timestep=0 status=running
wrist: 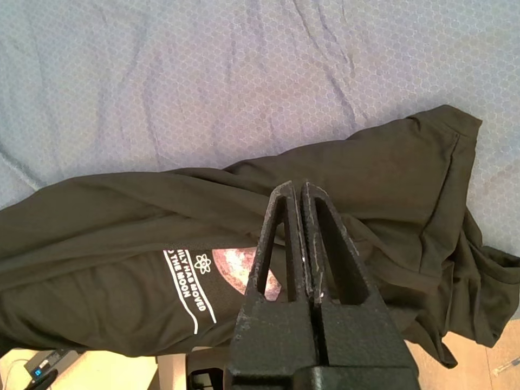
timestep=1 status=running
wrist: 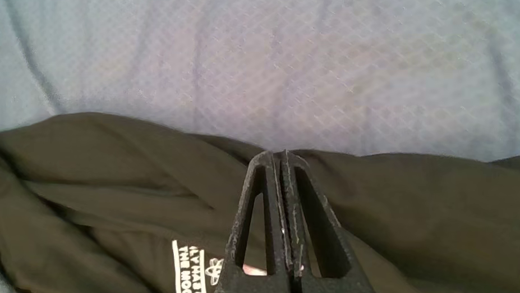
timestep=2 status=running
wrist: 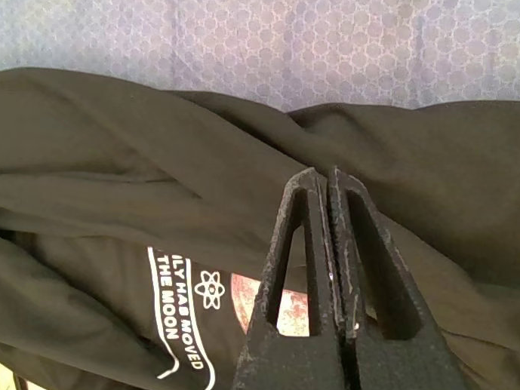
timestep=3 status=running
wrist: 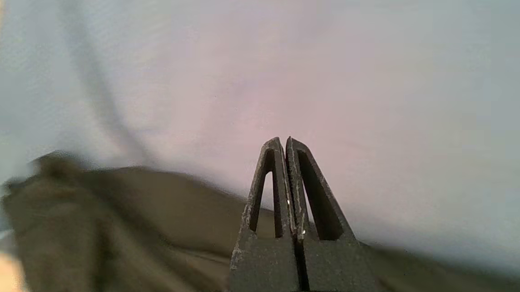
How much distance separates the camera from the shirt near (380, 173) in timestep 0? Approximately 31.5 cm
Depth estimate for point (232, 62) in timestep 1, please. Approximately 28.2 cm
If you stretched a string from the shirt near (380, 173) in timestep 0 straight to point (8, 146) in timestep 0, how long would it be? Approximately 44.2 cm
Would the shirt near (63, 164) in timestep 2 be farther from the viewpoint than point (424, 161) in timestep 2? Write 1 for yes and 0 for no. 1
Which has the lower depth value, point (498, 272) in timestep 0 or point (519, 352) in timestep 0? Point (498, 272) in timestep 0
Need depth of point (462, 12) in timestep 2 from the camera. Approximately 19.9 cm
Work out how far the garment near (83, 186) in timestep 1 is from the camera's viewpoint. Approximately 31.7 cm
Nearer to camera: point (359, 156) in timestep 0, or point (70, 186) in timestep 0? Point (359, 156) in timestep 0
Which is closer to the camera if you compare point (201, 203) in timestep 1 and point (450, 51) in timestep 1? Point (450, 51) in timestep 1
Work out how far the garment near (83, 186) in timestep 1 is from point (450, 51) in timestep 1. Approximately 30.3 cm
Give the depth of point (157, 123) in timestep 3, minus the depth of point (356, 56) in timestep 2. 6.7 cm
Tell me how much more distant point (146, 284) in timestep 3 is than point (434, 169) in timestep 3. Approximately 5.4 cm
